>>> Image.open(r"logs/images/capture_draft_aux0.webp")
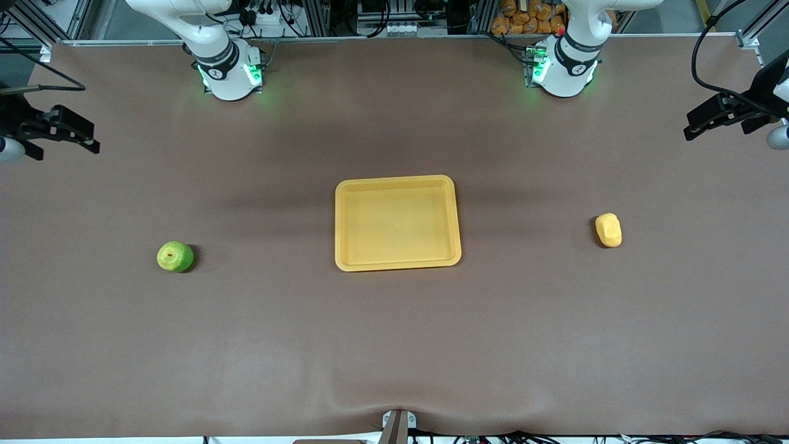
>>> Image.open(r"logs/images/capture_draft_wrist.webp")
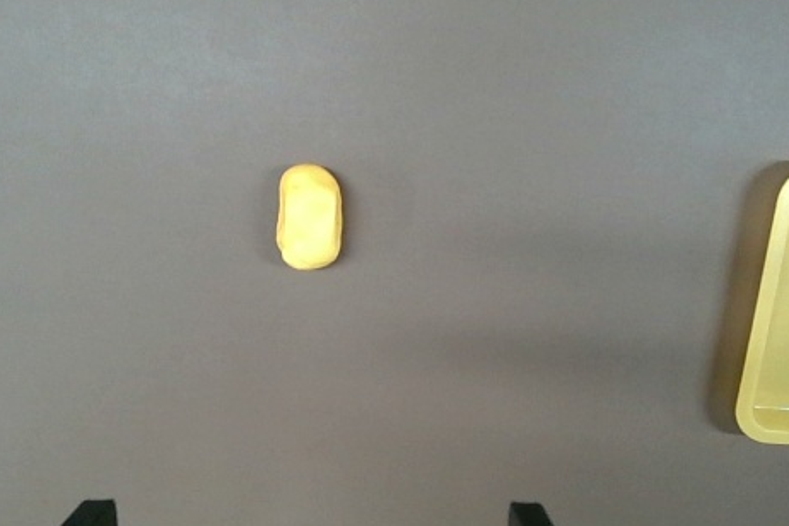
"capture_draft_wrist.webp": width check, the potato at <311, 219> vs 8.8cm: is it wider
no
